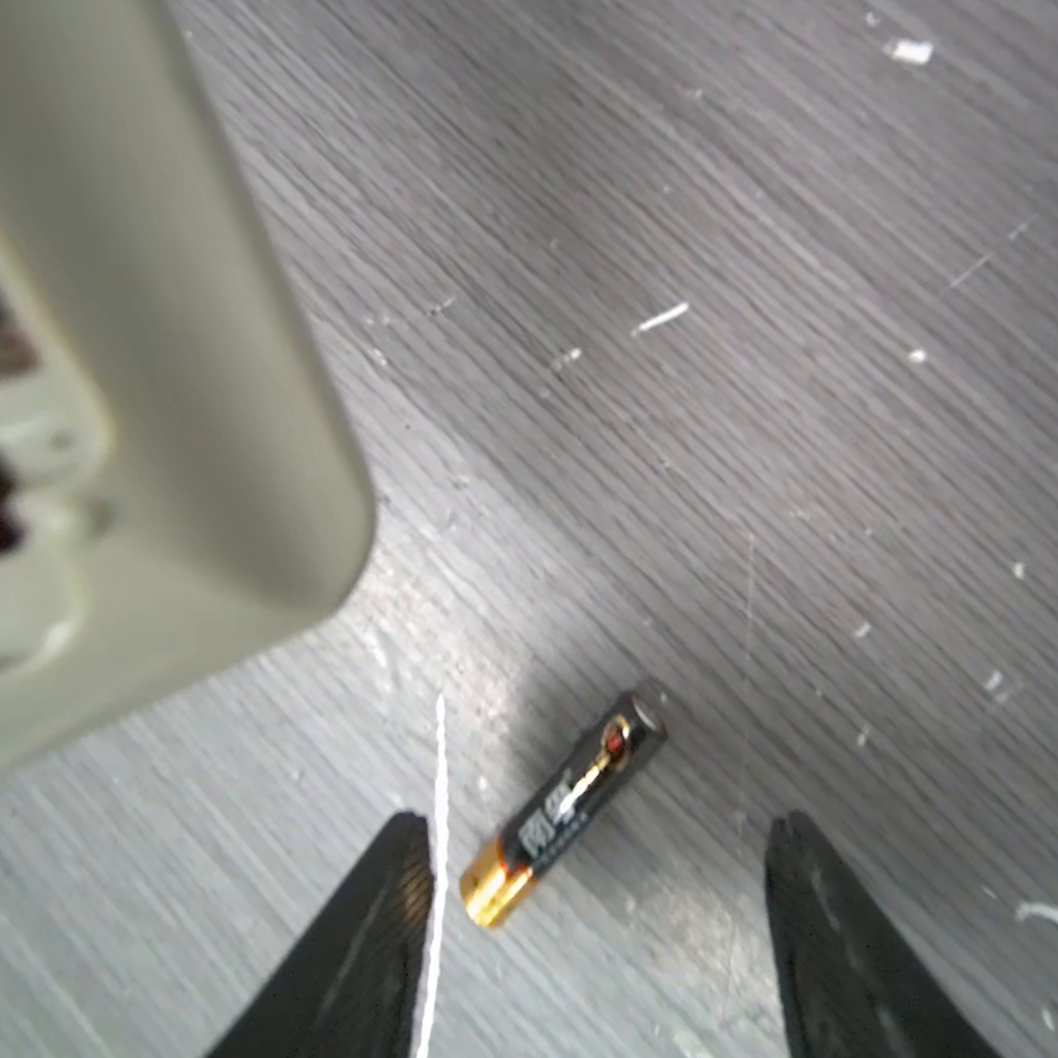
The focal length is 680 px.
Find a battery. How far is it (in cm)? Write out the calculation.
Position in the image: (622, 739)
Edges: (467, 913), (664, 692)
Size in the image = √((664 − 467)² + (913 − 692)²) = 296 px
True size ≈ 4.8 cm
Depth = focal length × true size / size in the image = 680 × 4.8 / 296 = 11.0 cm
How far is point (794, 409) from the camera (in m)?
0.115
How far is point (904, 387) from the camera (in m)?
0.113
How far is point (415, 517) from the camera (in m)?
0.126
